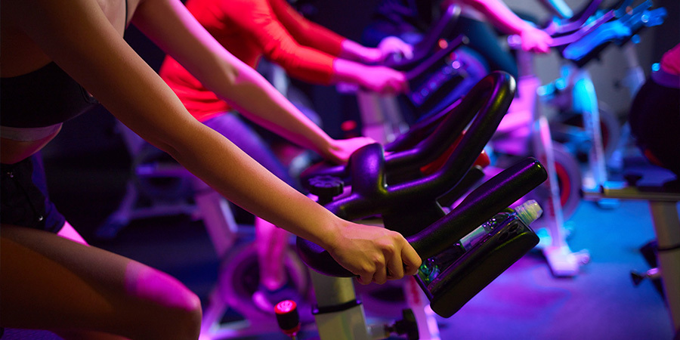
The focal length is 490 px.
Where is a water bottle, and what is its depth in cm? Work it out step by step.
Location: (477, 237)
Edges: (418, 273), (536, 202)
Size in pixels = √((536 - 418)² + (273 - 202)²) = 138 px
Actual size ≈ 19.0 cm
Distance = focal length · actual size / size in pixels = 490 · 19.0 / 138 = 67.5 cm
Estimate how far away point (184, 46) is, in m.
0.943
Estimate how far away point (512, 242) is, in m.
0.627
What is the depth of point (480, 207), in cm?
59.9
